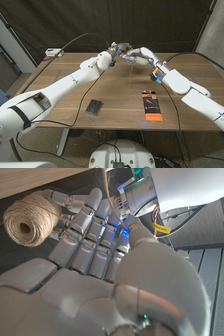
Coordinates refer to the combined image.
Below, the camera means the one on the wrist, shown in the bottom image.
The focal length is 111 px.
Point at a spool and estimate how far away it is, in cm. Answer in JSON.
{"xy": [31, 221], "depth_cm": 17.4}
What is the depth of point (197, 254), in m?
1.85
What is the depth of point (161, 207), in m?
0.18
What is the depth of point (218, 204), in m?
1.47
